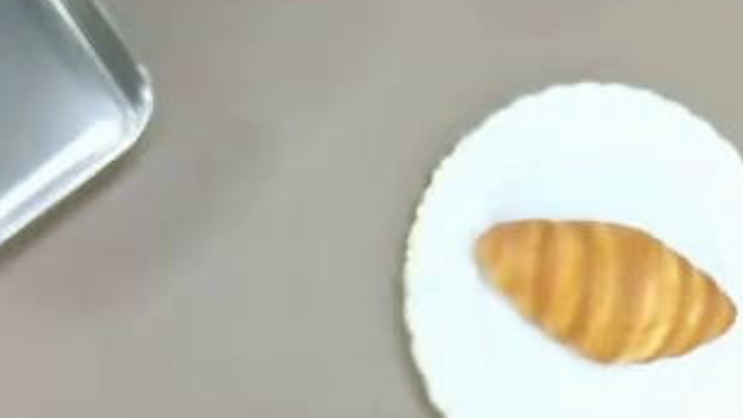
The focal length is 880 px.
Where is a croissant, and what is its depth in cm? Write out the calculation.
Position in the image: (598, 283)
Opposite edges: (506, 222), (692, 346)
Apparent span = √((692 - 506)² + (346 - 222)²) = 224 px
Actual span ≈ 11.6 cm
Depth = focal length × actual span / apparent span = 880 × 11.6 / 224 = 45.6 cm
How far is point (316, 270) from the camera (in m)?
0.424
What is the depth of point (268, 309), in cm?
41.6
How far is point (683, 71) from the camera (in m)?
0.489
